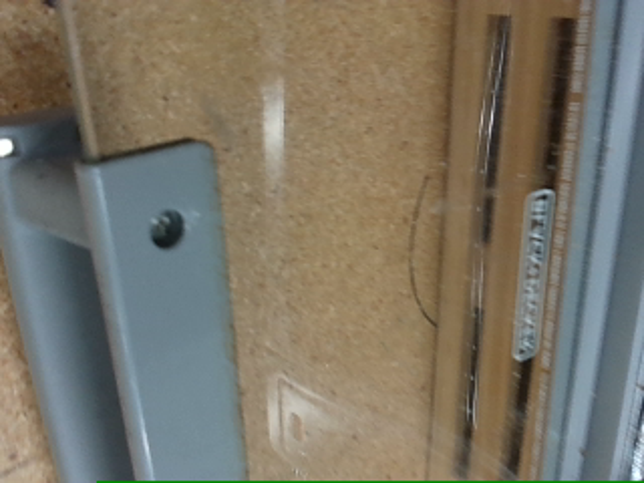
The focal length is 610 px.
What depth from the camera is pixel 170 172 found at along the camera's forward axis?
0.340 feet

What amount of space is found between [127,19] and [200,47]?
22 mm

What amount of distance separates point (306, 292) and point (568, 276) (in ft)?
0.300

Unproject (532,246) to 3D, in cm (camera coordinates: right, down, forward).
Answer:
(6.5, 0.2, 19.9)

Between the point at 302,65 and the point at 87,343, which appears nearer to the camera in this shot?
the point at 87,343

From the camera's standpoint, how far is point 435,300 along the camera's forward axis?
281 millimetres

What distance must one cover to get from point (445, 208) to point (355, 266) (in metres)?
0.053

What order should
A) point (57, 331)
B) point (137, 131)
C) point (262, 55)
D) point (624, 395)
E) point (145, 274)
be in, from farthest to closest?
1. point (624, 395)
2. point (262, 55)
3. point (137, 131)
4. point (57, 331)
5. point (145, 274)

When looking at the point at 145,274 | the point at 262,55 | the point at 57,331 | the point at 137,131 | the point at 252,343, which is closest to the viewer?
the point at 145,274

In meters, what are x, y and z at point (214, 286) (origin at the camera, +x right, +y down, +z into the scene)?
(-0.022, 0.009, 0.115)

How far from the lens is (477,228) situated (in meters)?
0.254

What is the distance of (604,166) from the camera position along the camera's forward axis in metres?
0.203

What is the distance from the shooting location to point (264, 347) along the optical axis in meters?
0.217

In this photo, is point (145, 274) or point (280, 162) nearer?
point (145, 274)

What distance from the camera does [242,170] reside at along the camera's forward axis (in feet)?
0.622

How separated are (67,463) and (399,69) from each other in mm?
164

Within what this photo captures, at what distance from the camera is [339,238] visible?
0.746 ft

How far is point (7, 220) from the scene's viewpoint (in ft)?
0.417

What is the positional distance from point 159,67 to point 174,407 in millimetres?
91

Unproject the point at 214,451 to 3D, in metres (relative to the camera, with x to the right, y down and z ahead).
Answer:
(-0.024, 0.043, 0.126)

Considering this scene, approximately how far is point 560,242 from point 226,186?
11.1 centimetres

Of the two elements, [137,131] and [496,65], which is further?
[496,65]

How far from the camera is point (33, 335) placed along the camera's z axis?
0.137 metres
